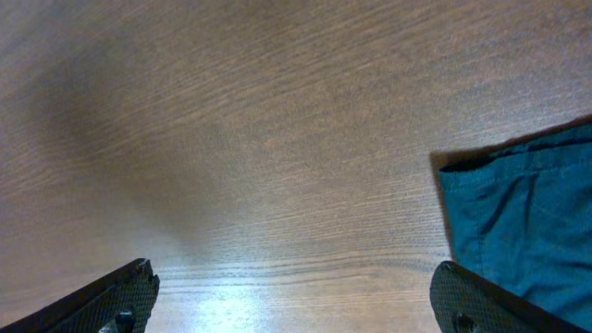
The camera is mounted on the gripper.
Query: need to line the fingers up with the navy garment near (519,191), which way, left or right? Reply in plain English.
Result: Relative to my fingers, the navy garment is on my right.
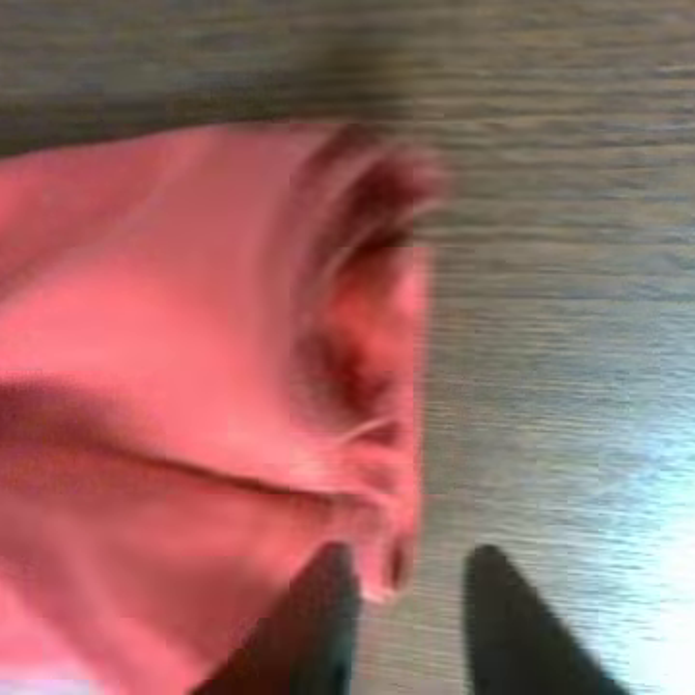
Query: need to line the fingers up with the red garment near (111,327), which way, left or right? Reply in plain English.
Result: Relative to my fingers, the red garment is on my left.
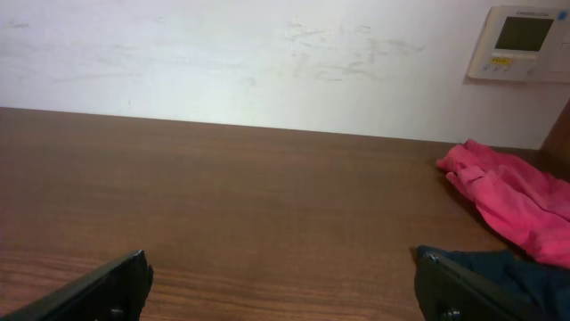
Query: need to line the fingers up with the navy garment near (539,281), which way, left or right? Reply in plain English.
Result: Relative to my fingers, the navy garment is on my right.
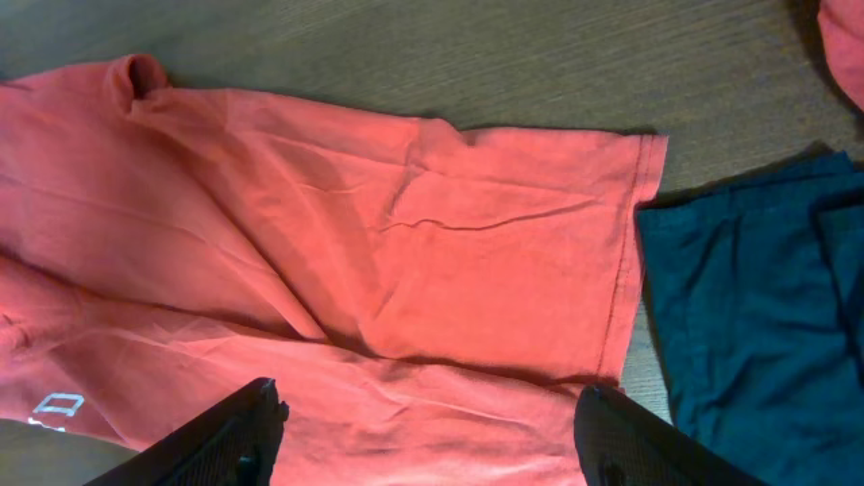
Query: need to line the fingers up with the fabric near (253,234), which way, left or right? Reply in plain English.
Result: Relative to my fingers, the fabric near (253,234) is on my left.
